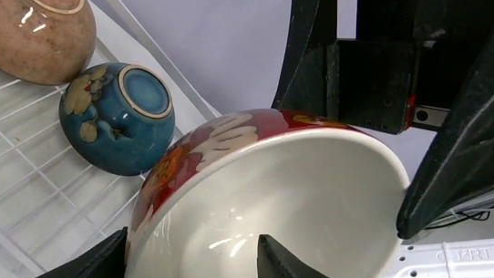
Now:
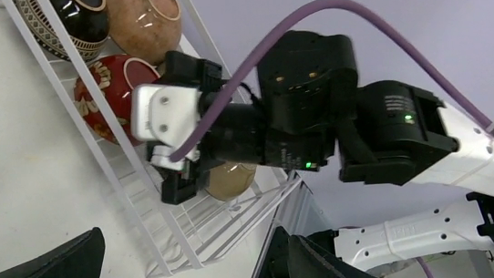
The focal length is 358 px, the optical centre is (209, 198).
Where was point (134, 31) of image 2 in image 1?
[14, 44]
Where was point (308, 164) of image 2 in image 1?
moved
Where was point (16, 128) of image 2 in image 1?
out of view
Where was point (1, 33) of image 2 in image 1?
out of view
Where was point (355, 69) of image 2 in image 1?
moved
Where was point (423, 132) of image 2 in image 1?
moved
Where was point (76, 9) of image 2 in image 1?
out of view
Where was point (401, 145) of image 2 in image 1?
moved
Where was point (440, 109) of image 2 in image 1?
moved
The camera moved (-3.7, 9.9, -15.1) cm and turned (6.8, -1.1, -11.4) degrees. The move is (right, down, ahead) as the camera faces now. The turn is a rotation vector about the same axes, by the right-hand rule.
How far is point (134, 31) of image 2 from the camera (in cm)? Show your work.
Match in image 1: (14, 44)
Lens distortion: small
Without the rotation = (14, 44) rotated by (-6.8, 1.1, 11.4) degrees = (60, 61)
Disparity in x = 60 - 134 = -74 px
Pixels from centre = 60 - 209 = -149 px
Depth = (focal length * move right - pixels from centre * move ahead) / disparity = (358 * (-3.7) - (-149) * (-15.1)) / (-74) = (-1324.6 - 2249.9) / (-74) = -3574.5 / (-74) = 48.3 cm
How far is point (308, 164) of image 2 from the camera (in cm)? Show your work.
Match in image 1: it moved, so can't triangulate
Estimated depth ≈ 31.5 cm
